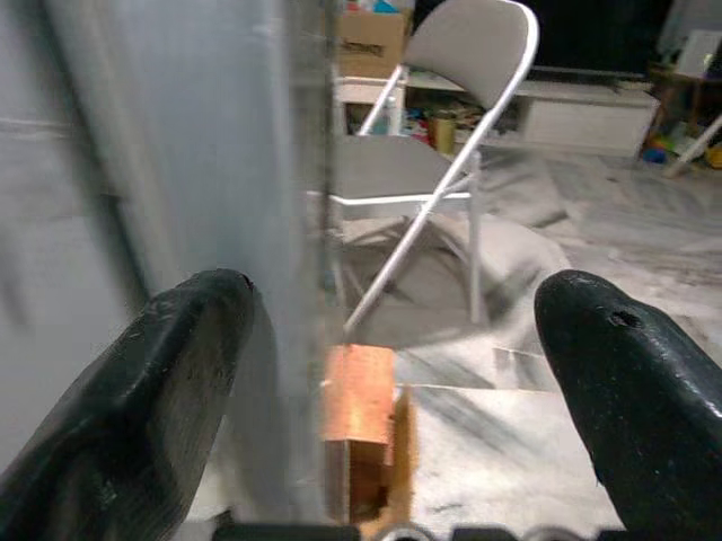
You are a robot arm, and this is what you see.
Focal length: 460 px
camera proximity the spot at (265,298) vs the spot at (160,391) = the spot at (160,391)
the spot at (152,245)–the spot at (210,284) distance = 2 centimeters
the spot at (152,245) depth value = 10 centimeters
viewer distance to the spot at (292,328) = 11 centimeters
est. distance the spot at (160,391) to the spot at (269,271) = 4 centimeters
